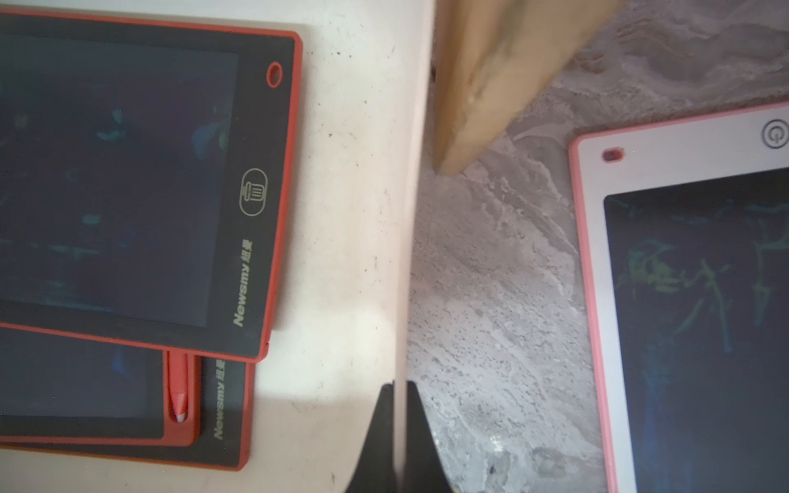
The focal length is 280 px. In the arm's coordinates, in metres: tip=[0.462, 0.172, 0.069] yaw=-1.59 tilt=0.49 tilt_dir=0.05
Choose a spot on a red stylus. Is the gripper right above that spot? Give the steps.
Red stylus: at (177, 389)
Where the gripper would land: (399, 347)
Gap right in the picture ≈ -0.105 m
Gap up in the picture ≈ -0.015 m
Picture right, in the arm's axes = (cos(yaw), sin(yaw)) = (cos(-1.59), sin(-1.59)) = (-0.019, -1.000)
Picture up, in the arm's axes = (-sin(yaw), cos(yaw)) = (1.000, -0.019)
Move = gap right * picture right + gap up * picture up = -0.105 * (-0.019, -1.000) + (-0.015) * (1.000, -0.019) = (-0.013, 0.105) m
New position = tip + move = (0.462, 0.172) + (-0.013, 0.105) = (0.449, 0.277) m
Length of the move = sqrt((-0.013)^2 + 0.105^2) = 0.106 m
Lined up (within 0.02 m)? 0.106 >= 0.02, so no
